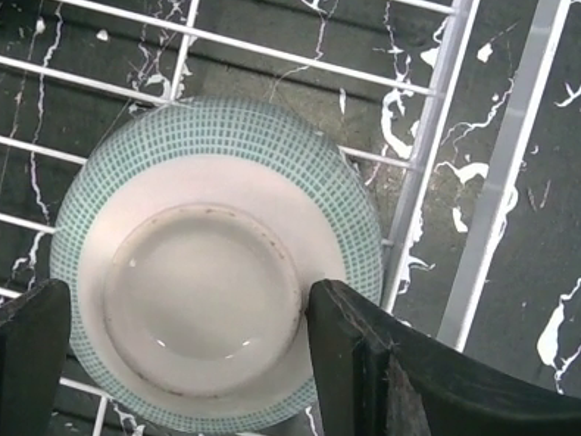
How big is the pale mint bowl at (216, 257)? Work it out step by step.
True size ≈ 9.8 cm
Opposite edges: (123, 404), (301, 118)
Size in the image = √((301 - 123)² + (404 - 118)²) = 337 px
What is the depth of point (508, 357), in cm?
24.5
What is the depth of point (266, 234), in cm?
14.0
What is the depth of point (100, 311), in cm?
15.5
